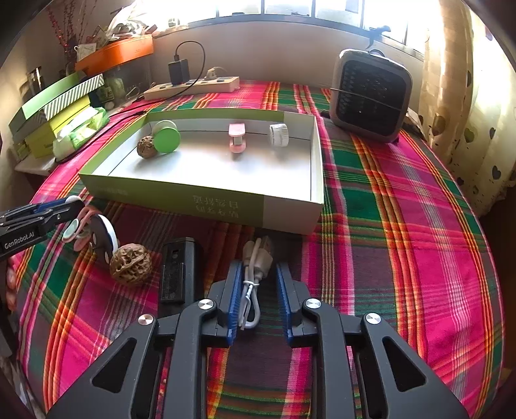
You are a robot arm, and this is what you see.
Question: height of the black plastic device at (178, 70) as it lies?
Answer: 85 mm.

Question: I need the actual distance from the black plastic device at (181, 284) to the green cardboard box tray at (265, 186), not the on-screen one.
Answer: 114 mm.

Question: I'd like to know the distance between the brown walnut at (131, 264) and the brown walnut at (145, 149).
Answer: 152 mm.

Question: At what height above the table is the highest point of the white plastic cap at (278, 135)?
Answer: 30 mm.

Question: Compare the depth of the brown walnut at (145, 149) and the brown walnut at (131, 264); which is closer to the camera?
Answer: The brown walnut at (131, 264).

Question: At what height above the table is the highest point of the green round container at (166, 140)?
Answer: 32 mm.

